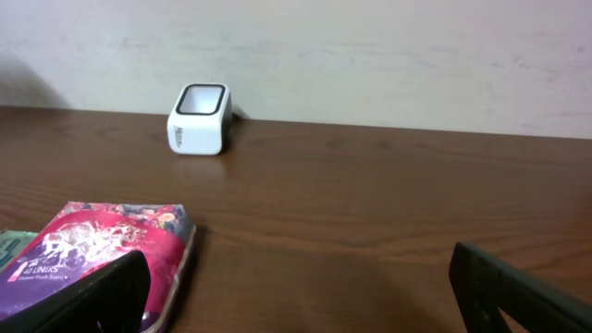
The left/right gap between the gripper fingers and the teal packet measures 0.263 metres to the left.
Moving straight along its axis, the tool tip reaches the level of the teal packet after 0.152 metres.
